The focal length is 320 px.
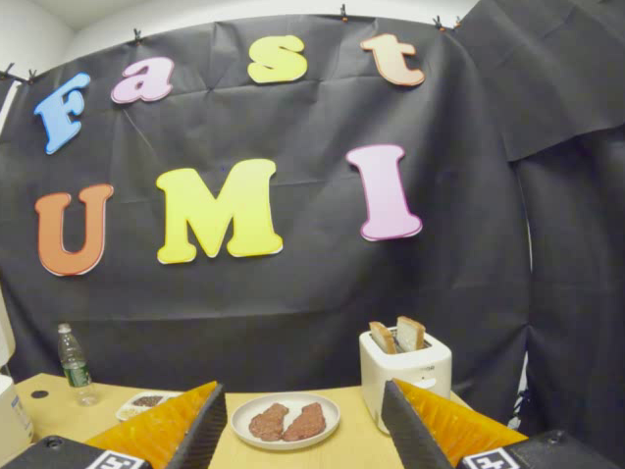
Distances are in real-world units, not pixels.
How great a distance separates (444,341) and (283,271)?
0.506 metres

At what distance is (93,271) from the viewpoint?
2.537ft

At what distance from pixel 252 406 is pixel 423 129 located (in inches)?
37.36

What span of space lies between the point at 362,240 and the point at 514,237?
469 mm

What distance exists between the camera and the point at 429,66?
92.3cm

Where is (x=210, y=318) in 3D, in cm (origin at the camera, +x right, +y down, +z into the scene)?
(-27.4, 25.2, 78.6)

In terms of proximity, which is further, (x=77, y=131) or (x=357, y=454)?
(x=77, y=131)

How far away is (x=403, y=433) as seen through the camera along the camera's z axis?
0.336ft

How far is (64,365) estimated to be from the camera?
483 millimetres

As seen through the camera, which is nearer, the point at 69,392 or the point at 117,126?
the point at 69,392

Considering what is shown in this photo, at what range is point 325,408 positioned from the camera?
52.1 cm

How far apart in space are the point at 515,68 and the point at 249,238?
106.5 centimetres

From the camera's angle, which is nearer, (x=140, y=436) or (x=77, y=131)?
(x=140, y=436)

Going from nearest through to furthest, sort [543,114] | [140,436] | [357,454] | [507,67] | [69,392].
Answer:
[140,436], [357,454], [69,392], [543,114], [507,67]

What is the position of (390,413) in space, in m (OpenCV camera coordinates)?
(0.039, 0.095, 0.124)

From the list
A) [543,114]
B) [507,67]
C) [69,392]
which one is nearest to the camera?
[69,392]

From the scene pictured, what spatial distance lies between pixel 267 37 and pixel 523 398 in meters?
1.674

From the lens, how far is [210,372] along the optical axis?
759 mm

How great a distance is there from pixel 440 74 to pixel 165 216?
3.420ft

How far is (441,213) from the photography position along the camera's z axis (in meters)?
0.843

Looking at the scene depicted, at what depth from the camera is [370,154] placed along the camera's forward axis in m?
0.866

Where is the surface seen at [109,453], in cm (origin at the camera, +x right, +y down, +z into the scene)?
(-6.1, 7.3, 5.7)

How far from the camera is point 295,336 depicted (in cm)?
78.6
